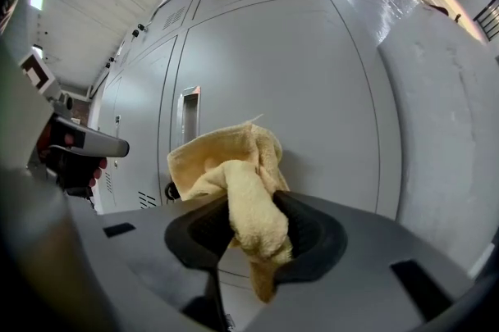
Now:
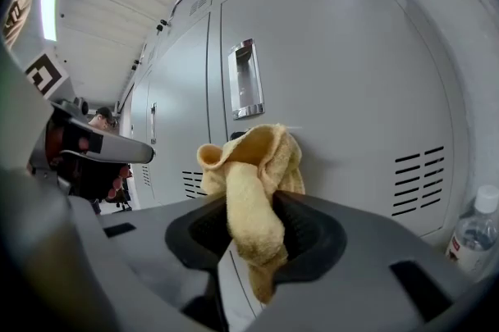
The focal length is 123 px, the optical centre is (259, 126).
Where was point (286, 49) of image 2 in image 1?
[224, 106]
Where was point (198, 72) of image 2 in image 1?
[154, 101]
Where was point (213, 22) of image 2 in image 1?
[177, 48]
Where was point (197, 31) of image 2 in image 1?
[162, 53]
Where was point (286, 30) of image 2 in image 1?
[229, 83]
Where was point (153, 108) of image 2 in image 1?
[118, 119]
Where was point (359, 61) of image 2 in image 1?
[286, 133]
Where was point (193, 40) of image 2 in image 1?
[158, 60]
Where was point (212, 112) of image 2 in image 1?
[161, 147]
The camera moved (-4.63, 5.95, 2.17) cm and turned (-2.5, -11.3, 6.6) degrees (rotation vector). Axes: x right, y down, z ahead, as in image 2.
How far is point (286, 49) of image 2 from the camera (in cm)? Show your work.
Match in image 1: (224, 106)
Lens distortion: too large to triangulate
Depth by eye ≈ 12.5 cm
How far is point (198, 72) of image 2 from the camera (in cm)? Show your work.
Match in image 1: (154, 101)
Lens distortion: too large to triangulate
Depth by eye ≈ 18.9 cm
